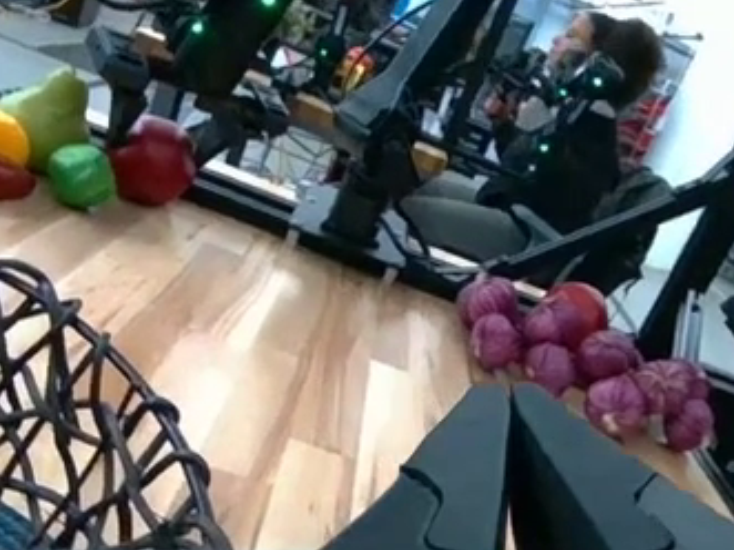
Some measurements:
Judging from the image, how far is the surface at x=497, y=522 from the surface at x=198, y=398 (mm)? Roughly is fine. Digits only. 399
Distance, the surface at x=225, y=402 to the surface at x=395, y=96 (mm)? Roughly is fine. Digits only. 350
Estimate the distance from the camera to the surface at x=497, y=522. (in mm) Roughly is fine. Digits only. 64
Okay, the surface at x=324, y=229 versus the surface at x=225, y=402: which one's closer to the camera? surface at x=225, y=402
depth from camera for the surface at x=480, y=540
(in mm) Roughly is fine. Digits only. 60
